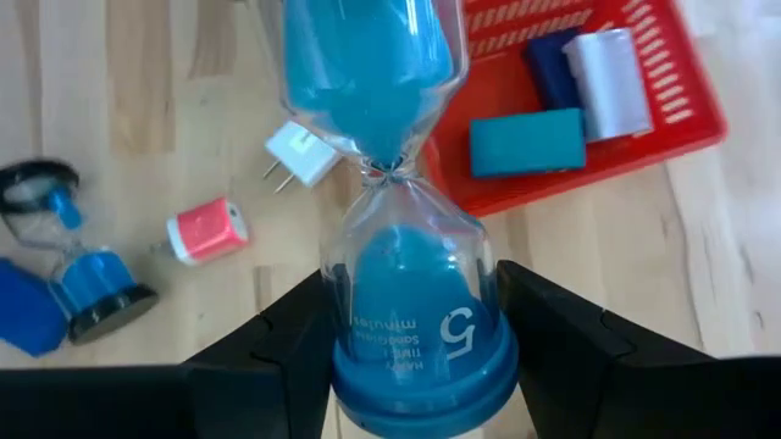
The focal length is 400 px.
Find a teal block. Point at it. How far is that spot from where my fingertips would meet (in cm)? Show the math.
Where the fingertips would meet: at (426, 283), depth ≈ 10.9 cm
Teal block: at (525, 144), depth ≈ 22.9 cm
Ahead = object depth - fingertip depth = 22.9 - 10.9 = 12.0 cm
Right of the fingertips ≈ 6.9 cm
Down from the fingertips ≈ -6.0 cm
Straight-line distance = √(ahead² + right² + down²) = √(12.0² + 6.9² + (-6.0)²) = 15.1 cm
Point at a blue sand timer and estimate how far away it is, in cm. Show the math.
Location: (99, 294)
Edges: (27, 161), (119, 327)
Size in the image = √((119 - 27)² + (327 - 161)²) = 190 px
Real size ≈ 10.5 cm
Distance from the camera = focal length · real size / size in the image = 400 · 10.5 / 190 = 22.1 cm
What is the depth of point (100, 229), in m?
0.25
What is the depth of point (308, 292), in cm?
8.6
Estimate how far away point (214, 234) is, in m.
0.22
